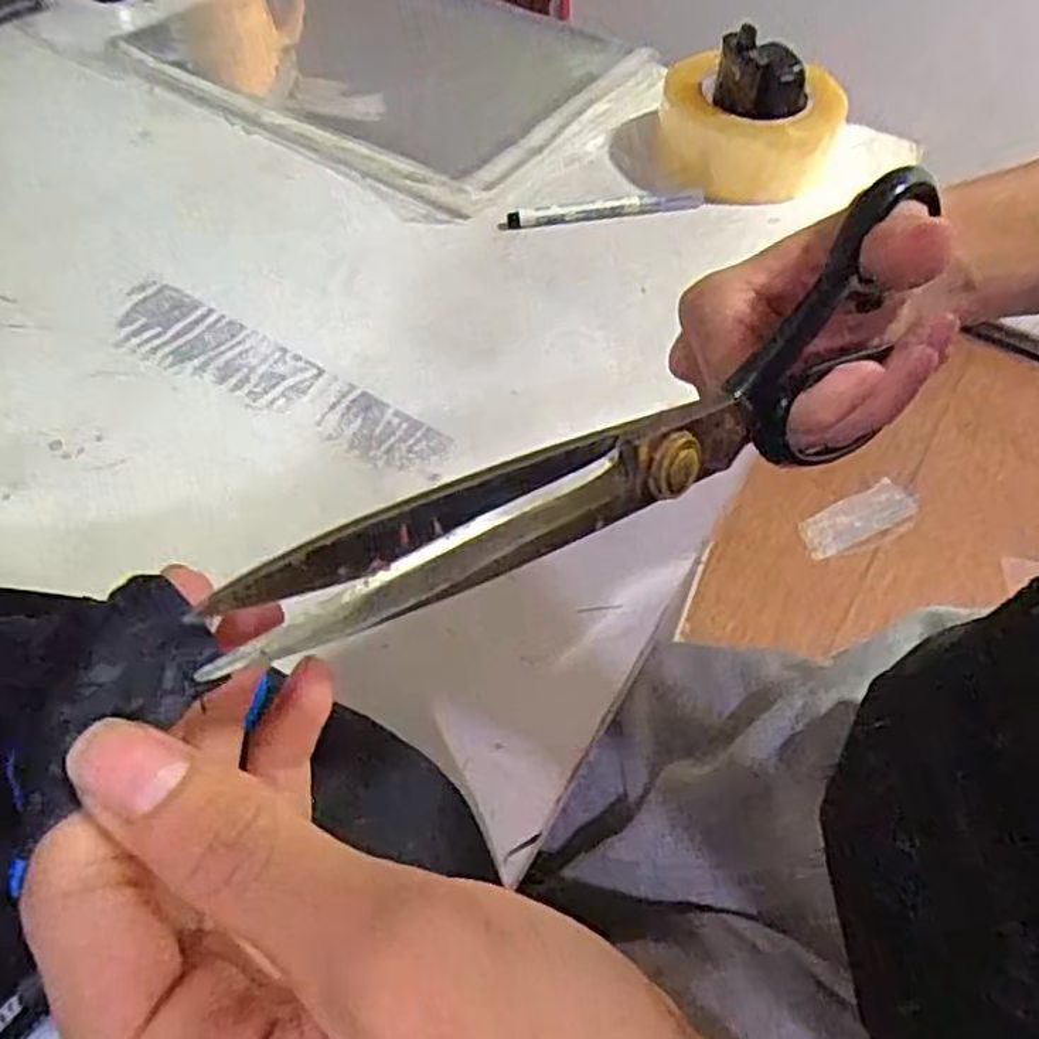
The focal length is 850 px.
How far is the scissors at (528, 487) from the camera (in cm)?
20.5
